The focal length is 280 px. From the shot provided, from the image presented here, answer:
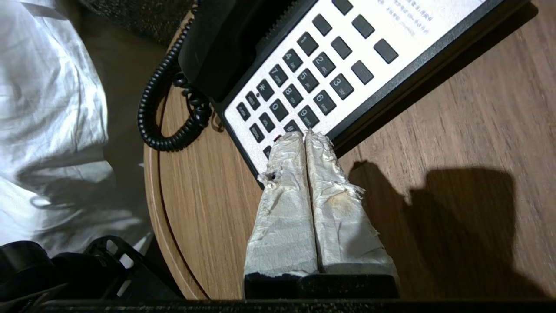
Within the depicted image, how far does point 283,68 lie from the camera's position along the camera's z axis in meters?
0.20

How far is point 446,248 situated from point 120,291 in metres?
0.52

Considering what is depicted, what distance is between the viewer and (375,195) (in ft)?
0.68

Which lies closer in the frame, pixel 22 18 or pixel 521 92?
pixel 521 92

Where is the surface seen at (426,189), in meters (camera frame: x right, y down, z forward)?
(0.103, 0.021, 0.192)

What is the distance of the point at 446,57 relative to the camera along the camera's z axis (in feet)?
0.52

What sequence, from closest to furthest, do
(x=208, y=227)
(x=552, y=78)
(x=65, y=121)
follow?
(x=552, y=78) → (x=208, y=227) → (x=65, y=121)

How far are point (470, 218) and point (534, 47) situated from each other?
0.368ft

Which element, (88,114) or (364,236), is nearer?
(364,236)

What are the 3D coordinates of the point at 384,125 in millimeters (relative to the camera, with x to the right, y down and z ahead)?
(79, -25, 206)

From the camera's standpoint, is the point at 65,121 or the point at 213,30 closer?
the point at 213,30

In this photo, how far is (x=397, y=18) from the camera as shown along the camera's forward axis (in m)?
0.16

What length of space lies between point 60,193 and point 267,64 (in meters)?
0.46

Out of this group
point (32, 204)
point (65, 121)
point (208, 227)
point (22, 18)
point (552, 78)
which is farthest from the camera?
point (32, 204)

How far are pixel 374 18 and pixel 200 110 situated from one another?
15.8 cm

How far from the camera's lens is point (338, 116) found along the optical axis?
0.18 m

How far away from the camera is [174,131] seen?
1.009ft

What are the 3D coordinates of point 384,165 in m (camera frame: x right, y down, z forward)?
(0.078, 0.005, 0.205)

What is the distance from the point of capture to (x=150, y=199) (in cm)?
31.4

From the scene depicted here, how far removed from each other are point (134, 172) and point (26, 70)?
241 mm

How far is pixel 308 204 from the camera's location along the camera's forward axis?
86mm

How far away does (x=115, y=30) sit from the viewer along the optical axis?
42.8 cm

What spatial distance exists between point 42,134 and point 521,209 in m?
0.56
